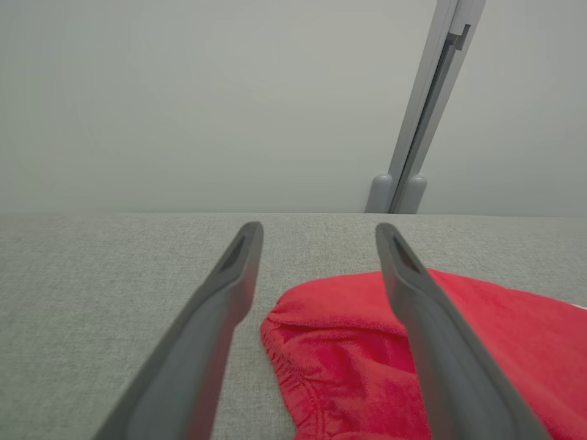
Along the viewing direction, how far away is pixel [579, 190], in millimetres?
~561 millimetres
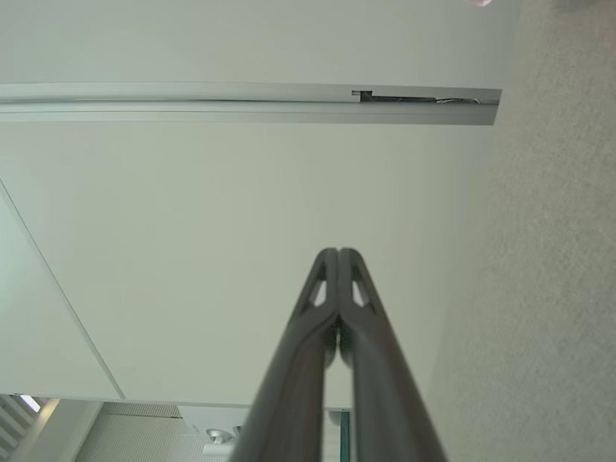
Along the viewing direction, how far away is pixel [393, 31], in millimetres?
~576 millimetres
